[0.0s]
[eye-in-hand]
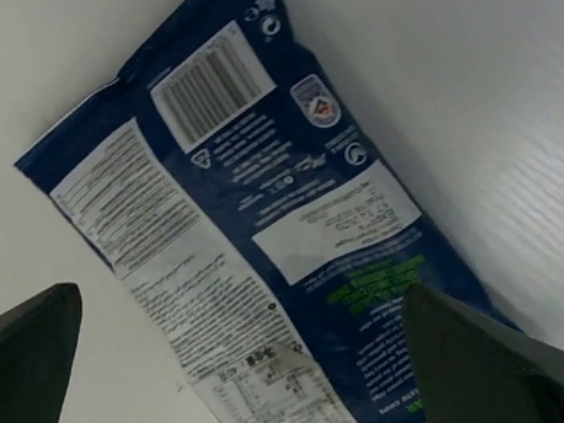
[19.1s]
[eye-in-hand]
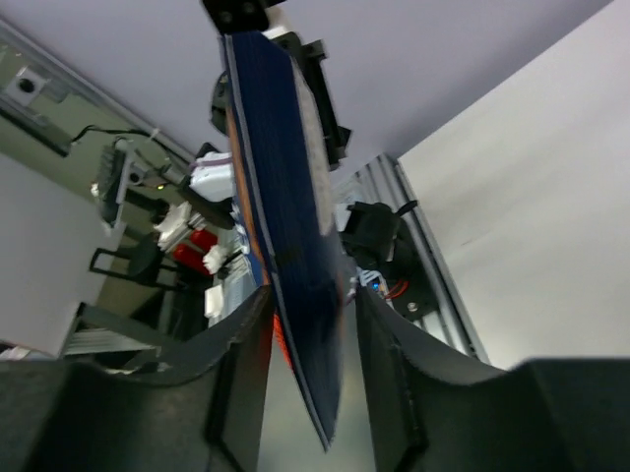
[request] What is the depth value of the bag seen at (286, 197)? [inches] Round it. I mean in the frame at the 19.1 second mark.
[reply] ~5 inches.
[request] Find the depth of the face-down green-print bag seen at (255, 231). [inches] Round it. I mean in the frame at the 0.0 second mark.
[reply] ~9 inches.
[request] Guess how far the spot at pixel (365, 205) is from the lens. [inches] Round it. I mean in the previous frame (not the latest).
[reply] ~8 inches.
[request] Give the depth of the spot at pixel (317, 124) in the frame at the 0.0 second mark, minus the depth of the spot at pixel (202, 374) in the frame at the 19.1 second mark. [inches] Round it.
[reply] 5 inches.
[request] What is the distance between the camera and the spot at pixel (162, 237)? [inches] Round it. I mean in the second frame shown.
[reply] ~57 inches.
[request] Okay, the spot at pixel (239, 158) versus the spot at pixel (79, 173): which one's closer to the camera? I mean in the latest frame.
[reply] The spot at pixel (239, 158).
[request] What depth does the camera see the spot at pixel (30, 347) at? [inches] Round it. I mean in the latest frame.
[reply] ~70 inches.
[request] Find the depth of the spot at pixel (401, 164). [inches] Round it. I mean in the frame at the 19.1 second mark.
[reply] ~31 inches.
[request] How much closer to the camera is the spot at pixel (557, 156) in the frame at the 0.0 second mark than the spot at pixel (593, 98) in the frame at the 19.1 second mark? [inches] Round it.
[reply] 14 inches.
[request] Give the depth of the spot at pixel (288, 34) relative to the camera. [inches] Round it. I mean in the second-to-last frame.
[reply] ~8 inches.
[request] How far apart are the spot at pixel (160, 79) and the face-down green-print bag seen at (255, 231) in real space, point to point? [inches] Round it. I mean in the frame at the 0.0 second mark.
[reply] ~3 inches.
